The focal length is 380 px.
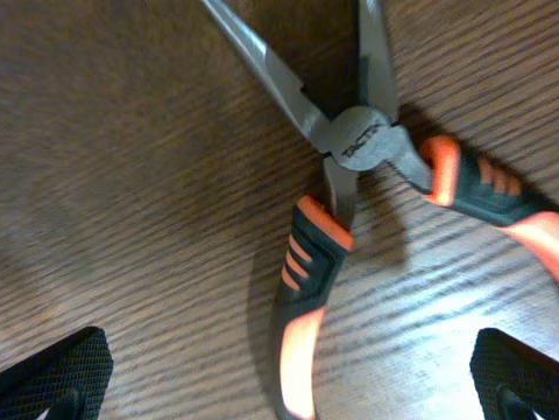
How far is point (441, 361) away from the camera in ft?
0.41

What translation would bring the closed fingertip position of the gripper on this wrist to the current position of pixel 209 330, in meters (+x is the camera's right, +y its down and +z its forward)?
(-0.025, 0.005, 0.028)

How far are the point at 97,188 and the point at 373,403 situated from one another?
11.4 centimetres

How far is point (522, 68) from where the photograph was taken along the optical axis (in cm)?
10.2

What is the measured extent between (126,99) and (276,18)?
0.05m

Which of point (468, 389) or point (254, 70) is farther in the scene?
point (468, 389)

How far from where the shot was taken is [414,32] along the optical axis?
99mm

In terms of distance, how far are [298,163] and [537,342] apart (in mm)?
101

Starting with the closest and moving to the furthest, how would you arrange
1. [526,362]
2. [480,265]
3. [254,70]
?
[526,362]
[254,70]
[480,265]

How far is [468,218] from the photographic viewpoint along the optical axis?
0.11 metres

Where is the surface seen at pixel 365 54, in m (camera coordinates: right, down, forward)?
(0.020, -0.037, 0.089)

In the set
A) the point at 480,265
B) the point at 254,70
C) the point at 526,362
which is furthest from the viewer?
the point at 480,265

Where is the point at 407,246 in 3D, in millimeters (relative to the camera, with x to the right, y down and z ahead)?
(39, 11, 115)

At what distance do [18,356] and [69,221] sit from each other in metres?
0.05

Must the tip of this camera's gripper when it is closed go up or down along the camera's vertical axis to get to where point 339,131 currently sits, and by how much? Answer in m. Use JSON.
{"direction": "up", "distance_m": 0.054}

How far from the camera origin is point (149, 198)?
0.367 feet

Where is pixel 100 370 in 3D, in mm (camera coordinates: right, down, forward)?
(-44, 39, 93)

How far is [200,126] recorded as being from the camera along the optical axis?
106 millimetres

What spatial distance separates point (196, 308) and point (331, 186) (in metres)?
0.06

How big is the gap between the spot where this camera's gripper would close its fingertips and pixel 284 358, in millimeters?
14

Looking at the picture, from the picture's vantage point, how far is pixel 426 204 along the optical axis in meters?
0.11

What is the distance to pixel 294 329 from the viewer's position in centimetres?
10.4

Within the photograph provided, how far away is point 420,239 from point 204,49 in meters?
0.08

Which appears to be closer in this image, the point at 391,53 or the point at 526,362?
the point at 526,362

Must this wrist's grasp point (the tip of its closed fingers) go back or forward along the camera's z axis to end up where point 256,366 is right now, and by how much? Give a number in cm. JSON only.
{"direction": "forward", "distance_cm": 3.2}

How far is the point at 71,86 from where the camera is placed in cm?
10.4
